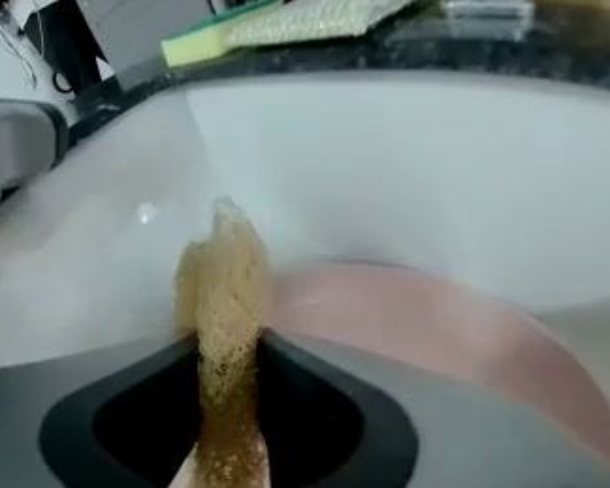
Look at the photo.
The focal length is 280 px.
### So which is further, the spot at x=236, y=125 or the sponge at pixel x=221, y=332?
spot at x=236, y=125

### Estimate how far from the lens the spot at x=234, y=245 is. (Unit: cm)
9.7

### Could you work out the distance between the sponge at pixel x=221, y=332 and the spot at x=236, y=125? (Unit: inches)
6.1

